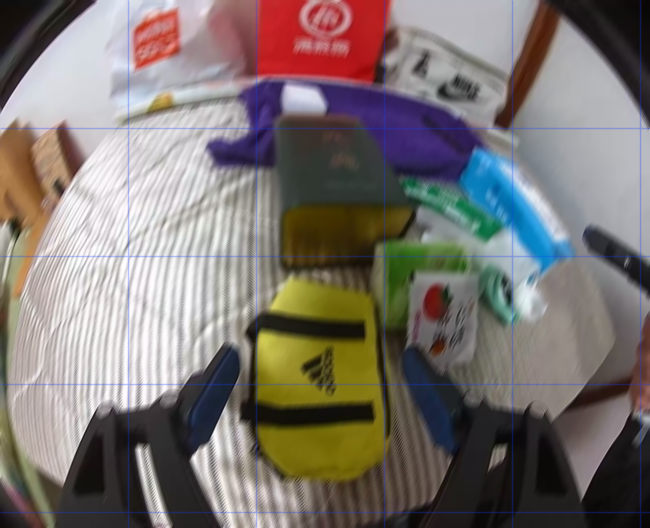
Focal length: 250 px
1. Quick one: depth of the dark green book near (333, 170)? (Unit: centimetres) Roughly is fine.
13
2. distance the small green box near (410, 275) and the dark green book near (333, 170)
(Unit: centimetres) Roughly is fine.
8
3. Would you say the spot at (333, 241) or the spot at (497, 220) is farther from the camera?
spot at (497, 220)
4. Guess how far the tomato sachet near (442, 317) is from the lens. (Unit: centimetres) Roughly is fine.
14
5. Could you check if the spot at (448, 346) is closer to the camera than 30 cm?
yes
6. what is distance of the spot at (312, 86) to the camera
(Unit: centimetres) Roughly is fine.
30
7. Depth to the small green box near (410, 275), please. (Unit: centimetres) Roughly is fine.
14
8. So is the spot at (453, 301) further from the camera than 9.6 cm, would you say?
yes
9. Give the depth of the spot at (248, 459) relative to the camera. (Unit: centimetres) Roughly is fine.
11
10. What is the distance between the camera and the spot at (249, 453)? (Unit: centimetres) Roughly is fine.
11
